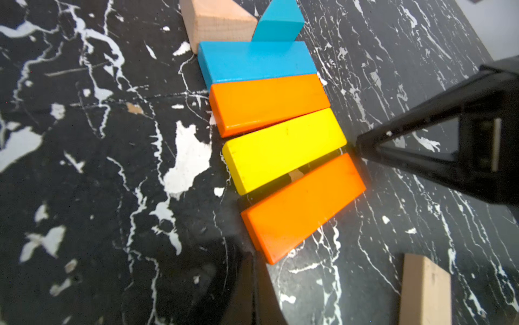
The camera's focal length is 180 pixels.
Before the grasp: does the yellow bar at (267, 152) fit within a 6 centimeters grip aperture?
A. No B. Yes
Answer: B. Yes
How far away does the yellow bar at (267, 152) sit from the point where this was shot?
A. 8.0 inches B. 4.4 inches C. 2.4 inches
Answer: B. 4.4 inches
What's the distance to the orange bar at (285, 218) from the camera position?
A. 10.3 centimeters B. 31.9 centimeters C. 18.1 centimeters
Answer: A. 10.3 centimeters
